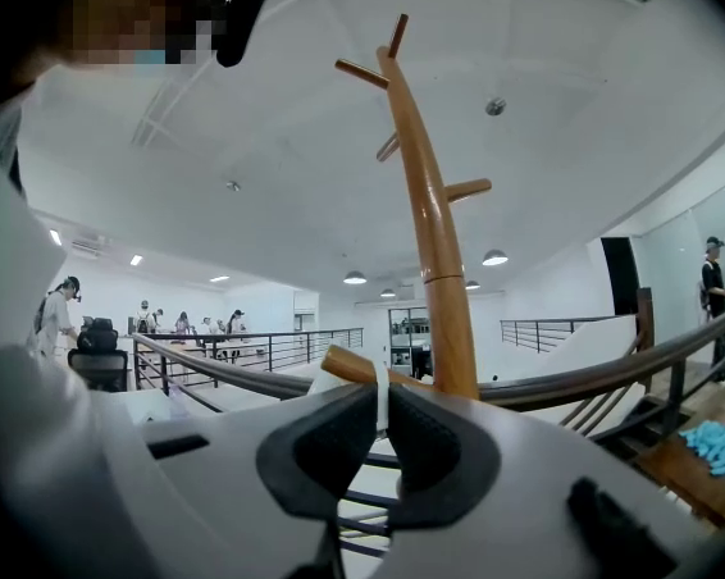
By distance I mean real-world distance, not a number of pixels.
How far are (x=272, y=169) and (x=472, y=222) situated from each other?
3.74 m

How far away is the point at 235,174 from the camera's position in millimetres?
2489

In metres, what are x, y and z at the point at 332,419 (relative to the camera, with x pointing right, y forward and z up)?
(-0.013, 0.069, -0.052)

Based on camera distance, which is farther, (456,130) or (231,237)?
(231,237)

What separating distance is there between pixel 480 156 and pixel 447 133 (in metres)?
0.64

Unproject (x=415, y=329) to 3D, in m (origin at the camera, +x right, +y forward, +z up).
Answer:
(1.961, 6.909, -1.511)

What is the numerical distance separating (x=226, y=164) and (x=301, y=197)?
1322 mm

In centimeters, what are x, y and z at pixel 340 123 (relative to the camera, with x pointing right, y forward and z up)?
(-32.2, 196.3, 204.8)

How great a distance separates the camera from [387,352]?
23.387 ft

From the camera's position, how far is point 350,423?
0.08 m

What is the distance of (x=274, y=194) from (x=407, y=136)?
11.619ft

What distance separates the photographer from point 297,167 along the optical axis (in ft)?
8.39

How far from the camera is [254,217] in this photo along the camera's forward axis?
3.33 m

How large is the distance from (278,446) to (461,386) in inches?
4.51

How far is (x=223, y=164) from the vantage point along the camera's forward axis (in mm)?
2278

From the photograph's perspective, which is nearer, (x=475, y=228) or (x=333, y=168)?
(x=333, y=168)

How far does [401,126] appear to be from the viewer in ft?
0.55

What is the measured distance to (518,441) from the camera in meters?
0.04

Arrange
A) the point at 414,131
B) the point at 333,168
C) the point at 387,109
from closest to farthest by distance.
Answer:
the point at 414,131
the point at 387,109
the point at 333,168

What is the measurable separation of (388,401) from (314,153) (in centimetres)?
307.1

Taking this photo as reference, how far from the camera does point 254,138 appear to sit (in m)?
2.03

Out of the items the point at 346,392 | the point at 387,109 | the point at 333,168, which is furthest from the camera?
the point at 333,168

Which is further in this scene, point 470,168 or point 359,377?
point 470,168
